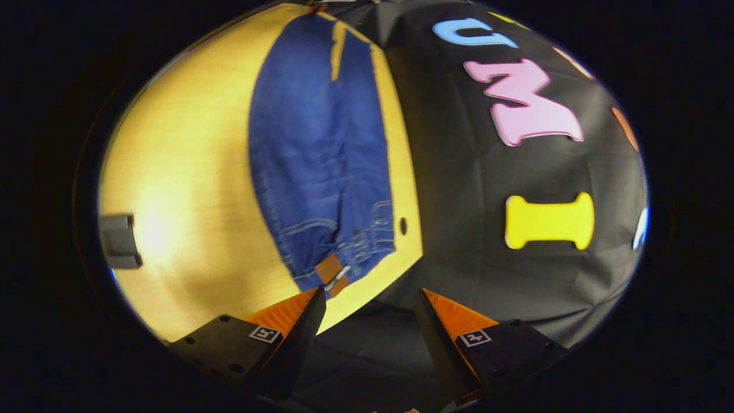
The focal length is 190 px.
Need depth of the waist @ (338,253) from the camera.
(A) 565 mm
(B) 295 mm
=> B
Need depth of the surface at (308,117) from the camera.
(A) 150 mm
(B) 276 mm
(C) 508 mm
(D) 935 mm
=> B
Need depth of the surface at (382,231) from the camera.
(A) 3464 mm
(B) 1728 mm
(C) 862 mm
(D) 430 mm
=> D
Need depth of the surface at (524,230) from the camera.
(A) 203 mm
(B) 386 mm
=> B
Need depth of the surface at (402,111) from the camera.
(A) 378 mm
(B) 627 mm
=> B
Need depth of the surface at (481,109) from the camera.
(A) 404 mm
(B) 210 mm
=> A
